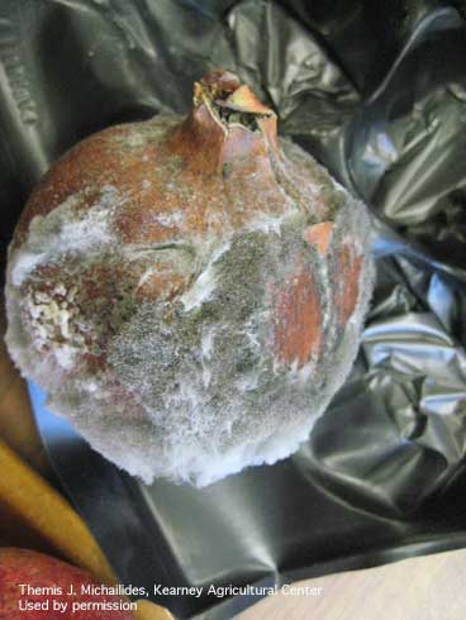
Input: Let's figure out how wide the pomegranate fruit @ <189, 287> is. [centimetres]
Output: Best guess: 8.9 centimetres.
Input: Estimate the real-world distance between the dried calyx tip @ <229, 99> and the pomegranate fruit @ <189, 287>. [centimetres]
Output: Approximately 4.7 centimetres.
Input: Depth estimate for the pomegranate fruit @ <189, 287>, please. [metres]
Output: About 0.260 metres.
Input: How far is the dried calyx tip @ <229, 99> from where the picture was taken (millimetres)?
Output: The depth is 262 millimetres.
